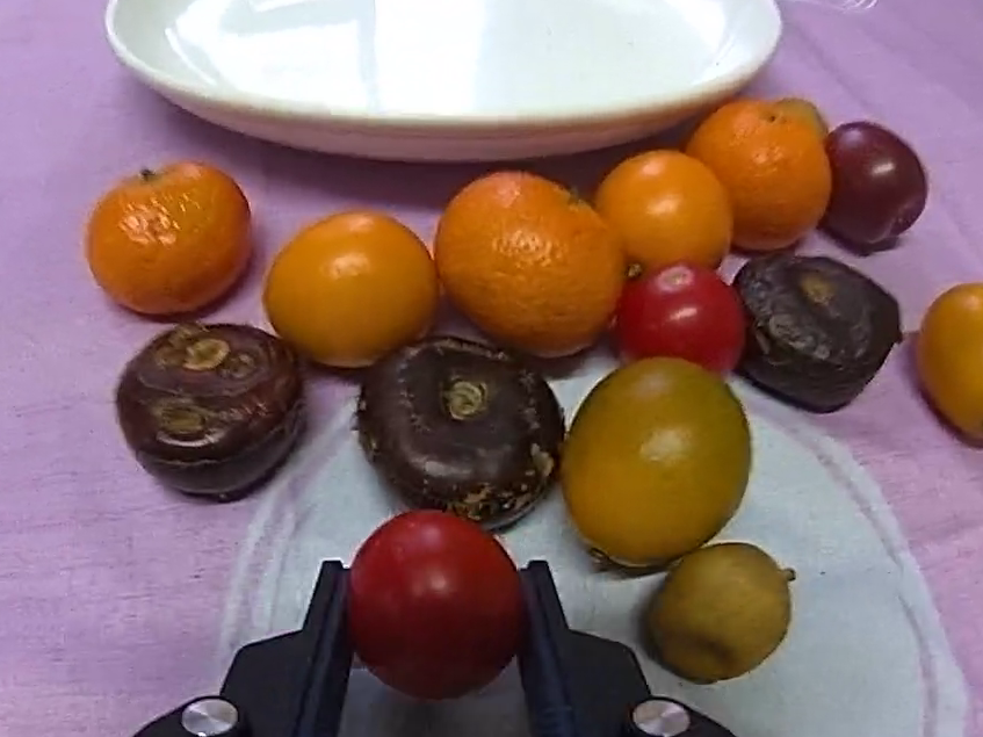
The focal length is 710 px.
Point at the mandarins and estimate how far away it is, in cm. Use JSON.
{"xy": [168, 237], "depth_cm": 15.8}
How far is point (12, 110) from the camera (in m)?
0.234
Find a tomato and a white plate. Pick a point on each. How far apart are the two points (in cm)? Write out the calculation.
Tomato: at (435, 601), depth ~ 10.4 cm
White plate: at (442, 5), depth ~ 25.9 cm
Gap across the image ~ 19.4 cm
Depth gap = 25.9 - 10.4 = 15.5 cm
Distance = sqrt(gap across the image**2 + depth gap**2) = sqrt(19.4**2 + 15.5**2) = 24.8 cm
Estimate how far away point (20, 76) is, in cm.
25.0
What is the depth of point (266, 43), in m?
0.242
